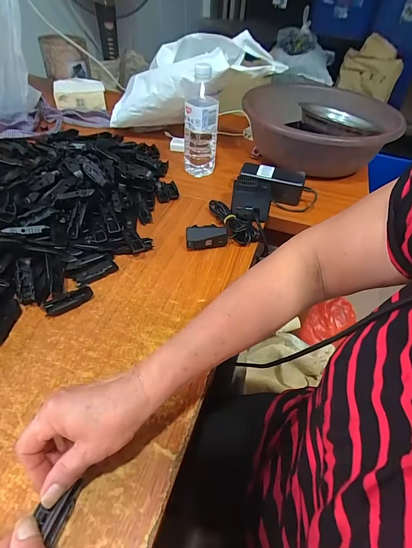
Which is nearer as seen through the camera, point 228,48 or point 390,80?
point 228,48

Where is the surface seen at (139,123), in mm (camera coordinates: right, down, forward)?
(-166, -377, 811)

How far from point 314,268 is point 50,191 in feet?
1.458

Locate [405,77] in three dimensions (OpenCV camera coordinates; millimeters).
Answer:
(1174, -1158, 1907)

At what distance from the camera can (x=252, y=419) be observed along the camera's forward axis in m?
0.459

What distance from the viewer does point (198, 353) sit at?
0.306 m

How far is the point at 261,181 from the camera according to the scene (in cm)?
62.7

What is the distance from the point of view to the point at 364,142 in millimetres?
656

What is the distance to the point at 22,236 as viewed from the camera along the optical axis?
0.481m

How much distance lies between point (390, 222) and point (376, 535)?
0.206 meters

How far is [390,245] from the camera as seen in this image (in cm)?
25.7

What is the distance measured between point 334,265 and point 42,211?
44.2cm

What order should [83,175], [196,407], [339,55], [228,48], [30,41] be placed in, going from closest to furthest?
[196,407]
[83,175]
[228,48]
[30,41]
[339,55]

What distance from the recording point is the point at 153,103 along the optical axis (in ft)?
2.381

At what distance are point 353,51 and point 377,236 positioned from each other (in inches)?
88.03

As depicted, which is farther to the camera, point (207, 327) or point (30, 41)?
point (30, 41)

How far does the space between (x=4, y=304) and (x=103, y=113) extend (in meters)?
0.681

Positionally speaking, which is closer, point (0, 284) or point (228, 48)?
point (0, 284)

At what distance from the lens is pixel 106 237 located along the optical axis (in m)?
0.529

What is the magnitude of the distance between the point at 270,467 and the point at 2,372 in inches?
12.95

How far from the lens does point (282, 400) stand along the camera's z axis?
461 mm

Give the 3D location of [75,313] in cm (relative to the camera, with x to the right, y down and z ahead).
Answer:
(-18.1, 5.5, 44.9)

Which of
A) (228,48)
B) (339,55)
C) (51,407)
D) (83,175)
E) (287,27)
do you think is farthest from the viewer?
(339,55)
